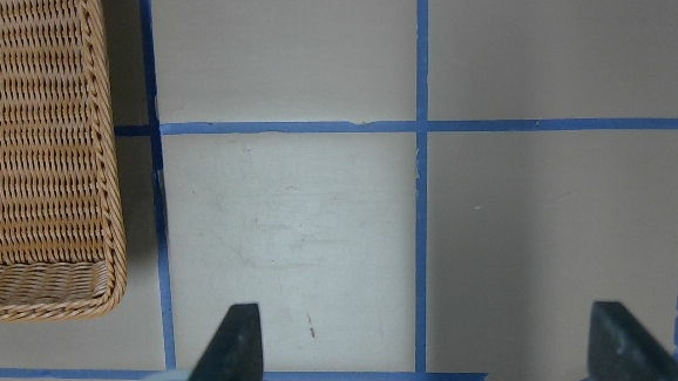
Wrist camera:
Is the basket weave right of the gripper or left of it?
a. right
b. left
b
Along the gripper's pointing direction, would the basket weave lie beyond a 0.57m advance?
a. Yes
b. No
b
